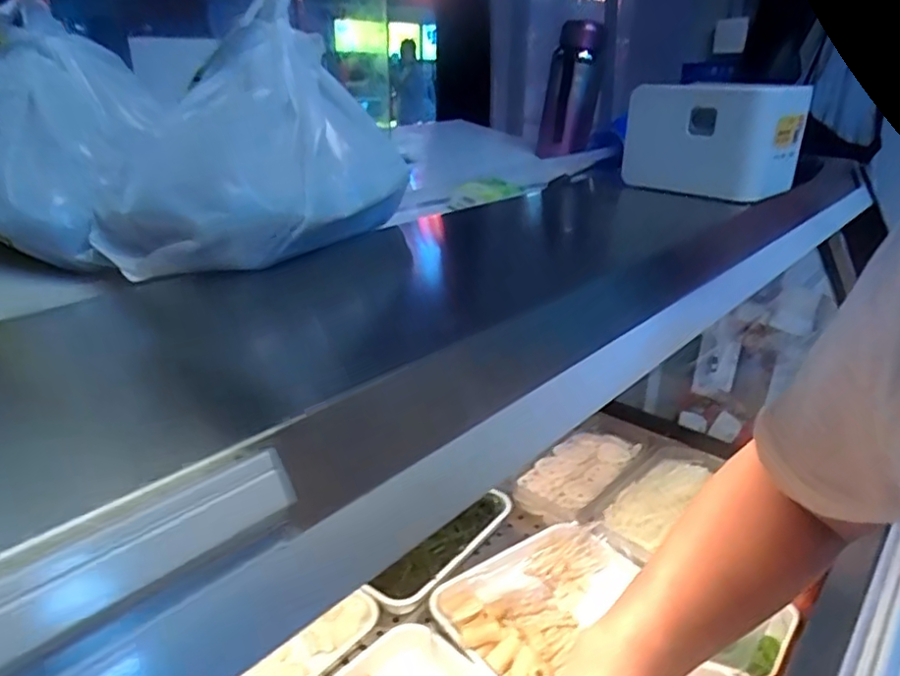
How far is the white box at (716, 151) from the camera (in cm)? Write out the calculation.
Opposite edges: (625, 134), (800, 146)
Physical size ≈ 17.8 cm
Apparent size = √((800 − 625)² + (146 − 134)²) = 175 px
Focal length ≈ 630 px
Depth = focal length × physical size ÷ apparent size = 630 × 17.8 ÷ 175 = 64.1 cm
